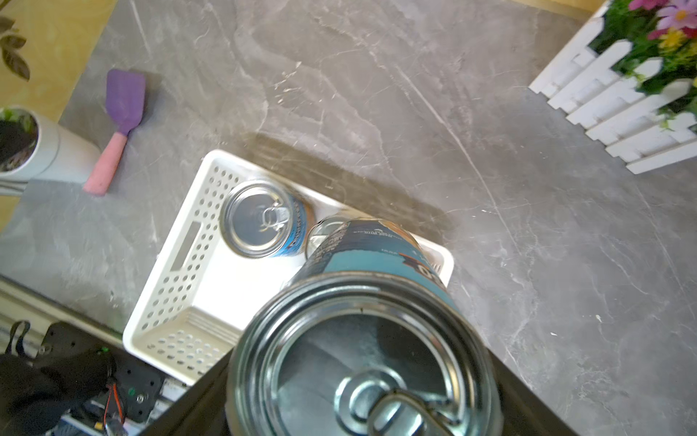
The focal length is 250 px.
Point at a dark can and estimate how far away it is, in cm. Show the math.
Position in the image: (267, 215)
Opposite edges: (266, 180), (266, 256)
Size in the image = 256 - 180 = 76 px
Actual size ≈ 8.1 cm
Distance from the camera = focal length * actual size / size in the image = 250 * 8.1 / 76 = 26.6 cm
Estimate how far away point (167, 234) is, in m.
0.399
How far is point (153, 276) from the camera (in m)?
0.306
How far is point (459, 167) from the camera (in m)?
0.388
